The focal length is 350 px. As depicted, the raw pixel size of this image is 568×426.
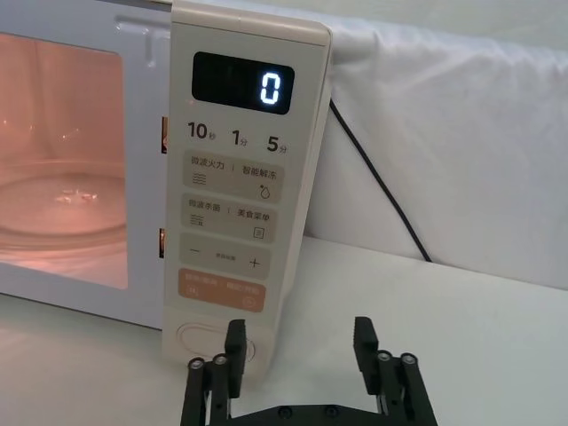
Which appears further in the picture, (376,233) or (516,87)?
(376,233)

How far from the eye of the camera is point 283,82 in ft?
0.59

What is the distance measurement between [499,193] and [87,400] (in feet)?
1.52

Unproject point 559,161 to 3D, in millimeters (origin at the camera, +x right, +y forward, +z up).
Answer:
(312, 391, 61)

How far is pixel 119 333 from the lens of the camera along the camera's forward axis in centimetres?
29.9

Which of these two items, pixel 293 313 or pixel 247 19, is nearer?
pixel 247 19

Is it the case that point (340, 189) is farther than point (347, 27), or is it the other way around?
point (340, 189)

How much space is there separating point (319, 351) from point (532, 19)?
45.5 cm

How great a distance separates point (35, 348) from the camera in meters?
0.28

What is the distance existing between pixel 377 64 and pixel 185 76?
0.27m

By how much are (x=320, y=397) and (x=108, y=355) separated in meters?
0.17

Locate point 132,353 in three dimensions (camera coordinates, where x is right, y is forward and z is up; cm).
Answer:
(-12.4, 28.5, -11.4)

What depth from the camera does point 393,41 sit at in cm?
37.7

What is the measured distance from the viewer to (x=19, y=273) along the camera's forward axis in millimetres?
276

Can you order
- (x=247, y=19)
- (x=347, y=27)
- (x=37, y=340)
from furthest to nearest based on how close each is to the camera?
(x=347, y=27) > (x=37, y=340) > (x=247, y=19)

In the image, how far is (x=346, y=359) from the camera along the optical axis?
0.31m

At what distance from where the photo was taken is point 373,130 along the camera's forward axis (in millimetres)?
419

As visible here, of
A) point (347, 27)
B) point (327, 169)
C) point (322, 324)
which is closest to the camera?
point (322, 324)

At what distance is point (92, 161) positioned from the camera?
17.41 inches

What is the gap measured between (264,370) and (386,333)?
0.15m

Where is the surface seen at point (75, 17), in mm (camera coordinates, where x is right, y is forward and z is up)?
(-109, 181, 104)

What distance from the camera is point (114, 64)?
7.77 inches
